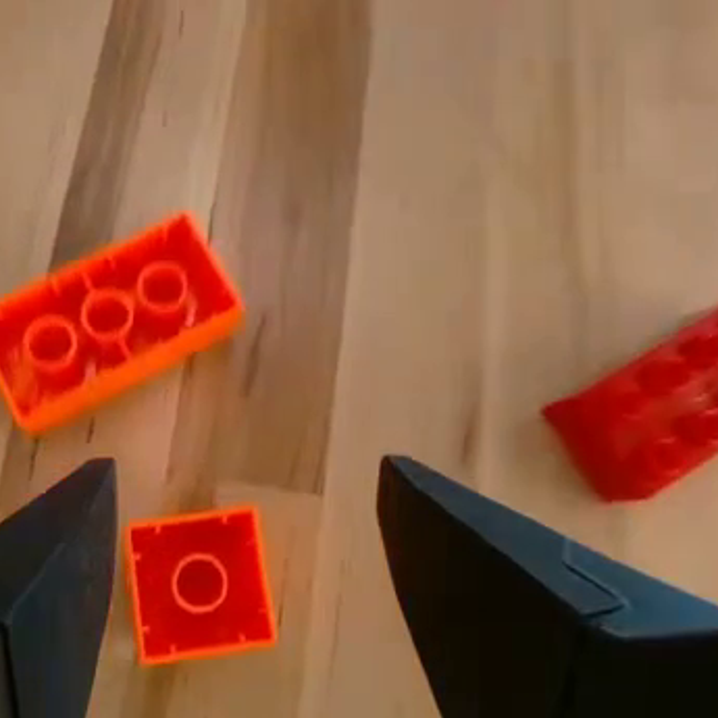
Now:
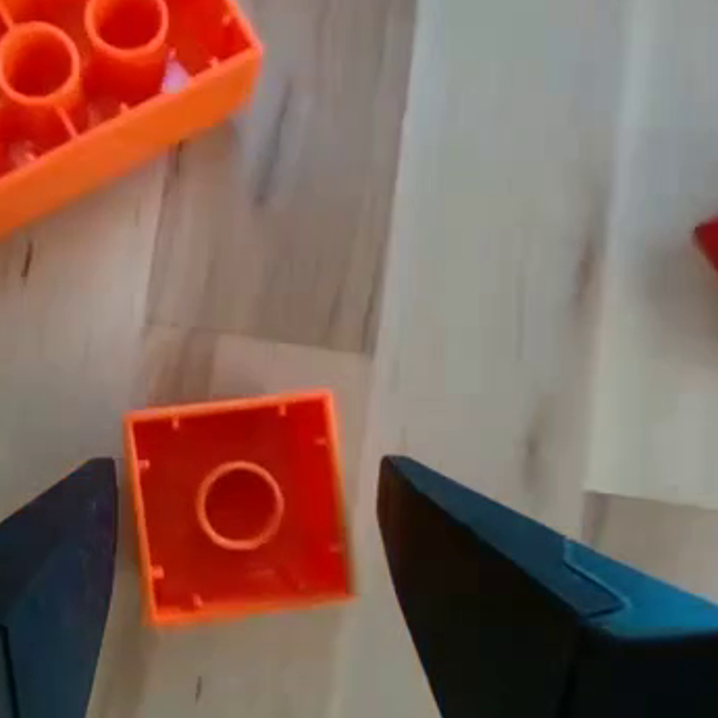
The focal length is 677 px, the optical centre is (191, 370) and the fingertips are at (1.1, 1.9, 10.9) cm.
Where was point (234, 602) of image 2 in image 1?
[197, 649]
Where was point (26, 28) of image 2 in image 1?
[100, 291]
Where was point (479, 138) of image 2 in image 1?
[391, 353]
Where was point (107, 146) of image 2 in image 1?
[147, 363]
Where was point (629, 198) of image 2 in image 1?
[495, 390]
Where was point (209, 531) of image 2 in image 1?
[179, 601]
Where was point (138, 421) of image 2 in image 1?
[134, 528]
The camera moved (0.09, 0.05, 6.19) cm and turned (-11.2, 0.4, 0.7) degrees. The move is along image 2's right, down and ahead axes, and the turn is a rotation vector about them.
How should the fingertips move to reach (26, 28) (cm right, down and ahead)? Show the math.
In image 1: (100, 291)
Lens distortion: small
Without the rotation = (100, 291) rotated by (11.2, -0.4, -0.7) degrees = (89, 153)
Disparity in y = 153 − 28 = 125 px
Pixels from centre = 153 − 370 = -217 px
Depth = (focal length × move down − pixels from centre × move ahead) ÷ disparity = (677 × 0.05 − (-217) × 6.19) ÷ 125 = (33.85 − (-1343.23)) ÷ 125 = 1377.08 ÷ 125 = 11.0 cm
Right of the camera = (x − centre x) × depth ÷ focal length = (26 − 191) × 11.0 ÷ 677 = -2.7 cm
Down from the camera = (y − centre y) × depth ÷ focal length = (28 − 370) × 11.0 ÷ 677 = -5.6 cm
From the fingertips = (right, down, depth) − fingertips = (-2.7, -5.6, 11.0) − (1.1, 1.9, 10.9) = (-3.8, -7.5, 0.1) cm
If I closed now, would that point be between the fingertips? no
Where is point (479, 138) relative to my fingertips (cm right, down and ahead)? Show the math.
In image 1: (391, 353)
Lens distortion: small
Without the rotation = (391, 353) rotated by (11.2, -0.4, -0.7) degrees = (390, 216)
Disparity in x = 390 − 479 = -89 px
Pixels from centre = 390 − 191 = 199 px
Depth = (focal length × move right − pixels from centre × move ahead) ÷ disparity = (677 × 0.09 − 199 × 6.19) ÷ (-89) = (60.93 − 1231.81) ÷ (-89) = -1170.88 ÷ (-89) = 13.2 cm
Right of the camera = (x − centre x) × depth ÷ focal length = (479 − 191) × 13.2 ÷ 677 = 5.6 cm
Down from the camera = (y − centre y) × depth ÷ focal length = (138 − 370) × 13.2 ÷ 677 = -4.5 cm
From the fingertips = (right, down, depth) − fingertips = (5.6, -4.5, 13.2) − (1.1, 1.9, 10.9) = (4.5, -6.4, 2.3) cm
If I closed now, would that point be between the fingertips? no
